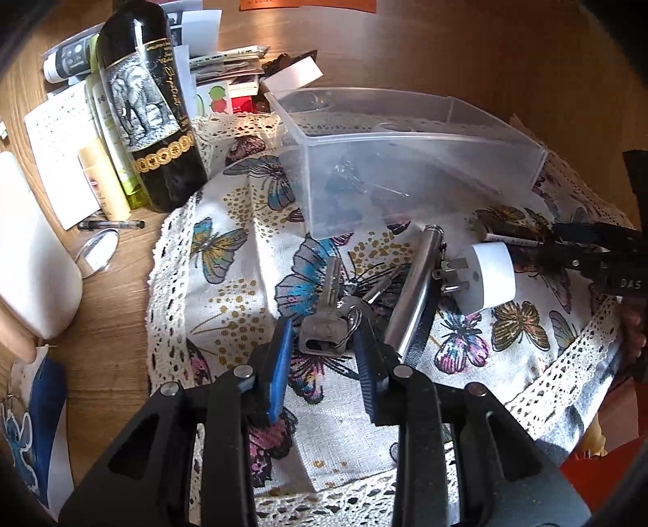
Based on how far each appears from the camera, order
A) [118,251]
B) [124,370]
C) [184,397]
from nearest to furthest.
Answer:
[184,397] < [124,370] < [118,251]

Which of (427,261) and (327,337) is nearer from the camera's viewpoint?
(327,337)

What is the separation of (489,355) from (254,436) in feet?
0.42

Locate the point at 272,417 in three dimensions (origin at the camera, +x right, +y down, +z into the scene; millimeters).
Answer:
(-16, 46, 63)

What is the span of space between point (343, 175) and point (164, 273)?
0.449 feet

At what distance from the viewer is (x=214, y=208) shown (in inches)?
7.57

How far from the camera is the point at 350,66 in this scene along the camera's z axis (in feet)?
1.00

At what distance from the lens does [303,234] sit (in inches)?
6.69

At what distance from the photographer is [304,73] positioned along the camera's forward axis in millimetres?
244

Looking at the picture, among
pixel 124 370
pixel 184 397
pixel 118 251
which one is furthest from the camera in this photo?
pixel 118 251

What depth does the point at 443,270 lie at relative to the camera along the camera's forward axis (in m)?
0.14

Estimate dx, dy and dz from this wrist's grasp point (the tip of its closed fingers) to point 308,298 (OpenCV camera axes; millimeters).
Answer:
(-9, -15, 7)

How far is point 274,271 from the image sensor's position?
0.15m

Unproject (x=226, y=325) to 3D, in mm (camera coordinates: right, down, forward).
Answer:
(-51, 33, 120)

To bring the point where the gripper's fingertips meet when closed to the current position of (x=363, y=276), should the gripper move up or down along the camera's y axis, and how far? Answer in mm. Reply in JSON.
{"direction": "up", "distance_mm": 26}

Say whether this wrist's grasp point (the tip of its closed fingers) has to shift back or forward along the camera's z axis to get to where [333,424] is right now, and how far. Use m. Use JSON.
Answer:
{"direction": "back", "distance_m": 0.040}

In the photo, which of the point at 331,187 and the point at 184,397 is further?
the point at 331,187

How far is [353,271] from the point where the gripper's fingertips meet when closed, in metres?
0.04

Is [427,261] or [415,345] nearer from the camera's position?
[415,345]

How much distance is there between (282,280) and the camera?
0.14 metres

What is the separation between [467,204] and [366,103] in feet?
0.55

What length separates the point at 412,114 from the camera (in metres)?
0.27

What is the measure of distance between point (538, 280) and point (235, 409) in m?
0.22

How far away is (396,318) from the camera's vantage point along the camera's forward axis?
121 millimetres

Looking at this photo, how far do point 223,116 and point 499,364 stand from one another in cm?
32.1

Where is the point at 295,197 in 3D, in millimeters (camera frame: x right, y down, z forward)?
(-23, -52, 192)

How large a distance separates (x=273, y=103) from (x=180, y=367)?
192mm
